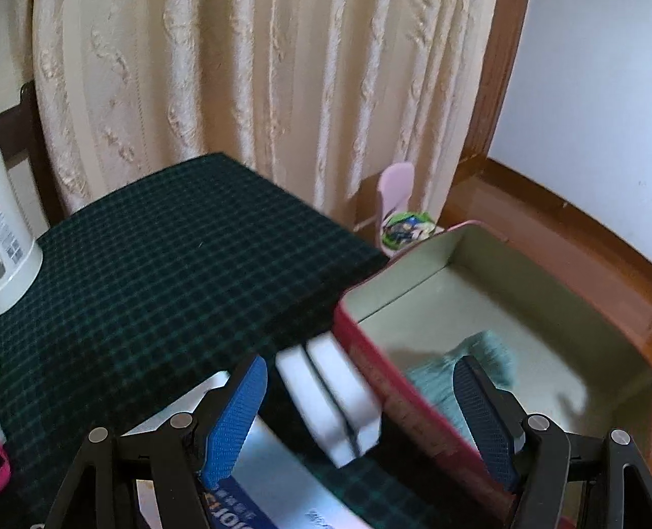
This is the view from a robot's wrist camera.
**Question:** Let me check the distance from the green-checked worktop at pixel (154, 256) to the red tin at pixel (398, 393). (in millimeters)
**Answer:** About 273 millimeters apart.

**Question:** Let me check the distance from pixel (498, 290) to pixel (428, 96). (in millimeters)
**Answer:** About 990 millimeters apart.

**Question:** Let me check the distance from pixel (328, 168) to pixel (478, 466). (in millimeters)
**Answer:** About 832 millimeters apart.

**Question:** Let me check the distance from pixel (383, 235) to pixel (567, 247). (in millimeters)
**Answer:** About 1528 millimeters apart.

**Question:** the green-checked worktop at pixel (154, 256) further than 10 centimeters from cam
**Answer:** Yes.

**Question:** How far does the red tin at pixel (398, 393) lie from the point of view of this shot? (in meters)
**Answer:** Maybe 0.163 meters.

